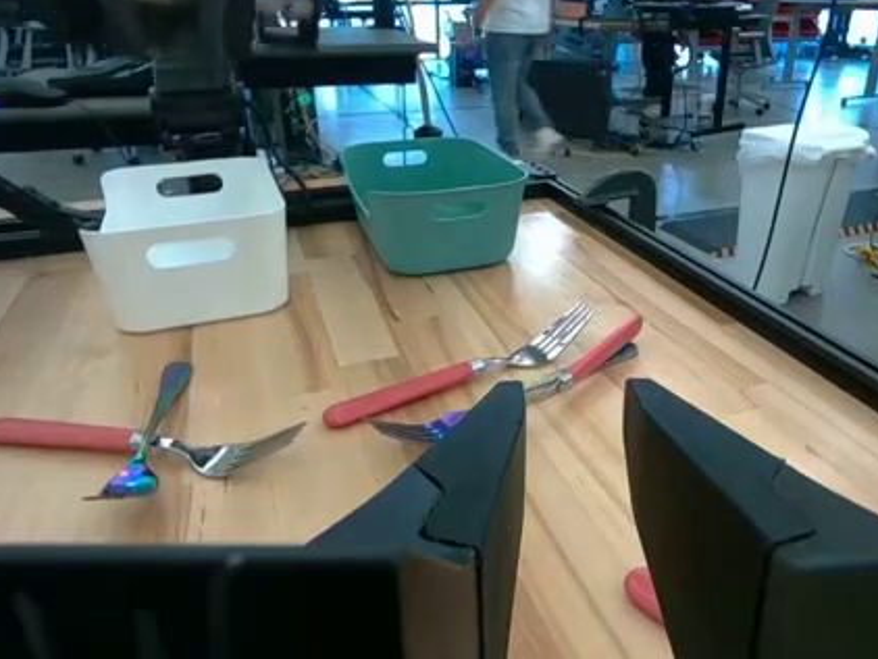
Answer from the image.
* **end effector approach distance the blue iridescent utensil seen at column 132, row 483 (millimeters):** 172
* **forward distance from the fingertips along the tool axis to the white bin seen at column 186, row 252 (millimeters):** 358
* **lateral and vertical gripper move to the blue iridescent utensil seen at column 132, row 483 (millimeters; positive means left and up):** [+196, -145]
* **the red handle seen at column 377, row 402 distance (gripper tips) (millimeters):** 312
* **hand lateral shift for the white bin seen at column 186, row 252 (millimeters; count left as positive):** +246
